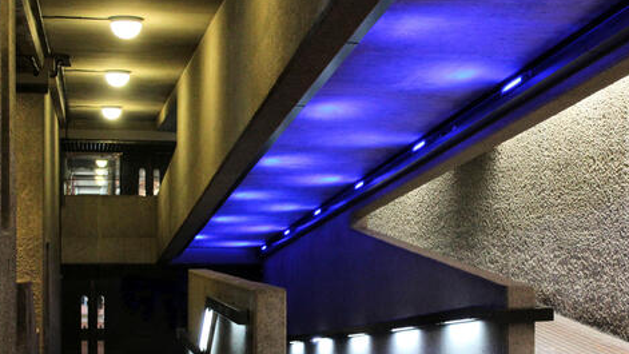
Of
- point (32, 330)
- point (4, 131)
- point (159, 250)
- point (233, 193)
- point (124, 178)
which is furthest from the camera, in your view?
point (124, 178)

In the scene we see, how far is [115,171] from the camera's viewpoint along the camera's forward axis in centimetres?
2741

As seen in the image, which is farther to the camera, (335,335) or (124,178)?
(124,178)

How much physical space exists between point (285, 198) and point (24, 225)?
371cm

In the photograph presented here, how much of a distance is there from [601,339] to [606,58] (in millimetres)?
4491

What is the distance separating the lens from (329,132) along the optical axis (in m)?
10.4

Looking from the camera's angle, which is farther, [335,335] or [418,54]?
[335,335]

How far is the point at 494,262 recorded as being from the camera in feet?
45.8

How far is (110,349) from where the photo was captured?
1012 inches

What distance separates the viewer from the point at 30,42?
12150 millimetres

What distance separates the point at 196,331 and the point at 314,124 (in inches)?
224

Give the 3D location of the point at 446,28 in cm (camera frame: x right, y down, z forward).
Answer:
(97, -108, 717)

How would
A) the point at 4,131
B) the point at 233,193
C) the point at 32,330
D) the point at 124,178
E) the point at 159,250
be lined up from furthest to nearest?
the point at 124,178 → the point at 159,250 → the point at 233,193 → the point at 32,330 → the point at 4,131

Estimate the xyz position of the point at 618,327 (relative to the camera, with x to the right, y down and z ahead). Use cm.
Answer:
(342, 169, 1086)

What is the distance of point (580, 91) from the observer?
7.82m

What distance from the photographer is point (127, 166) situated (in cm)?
2717

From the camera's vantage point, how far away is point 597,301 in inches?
446

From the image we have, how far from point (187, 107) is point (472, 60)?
8.64 m

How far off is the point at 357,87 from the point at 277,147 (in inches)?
94.1

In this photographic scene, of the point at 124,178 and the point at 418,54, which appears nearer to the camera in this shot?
the point at 418,54

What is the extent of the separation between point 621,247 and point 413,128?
2773 millimetres

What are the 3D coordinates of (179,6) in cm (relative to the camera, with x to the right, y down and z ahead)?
(-167, -211, 1230)

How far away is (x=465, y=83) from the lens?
8.65 meters
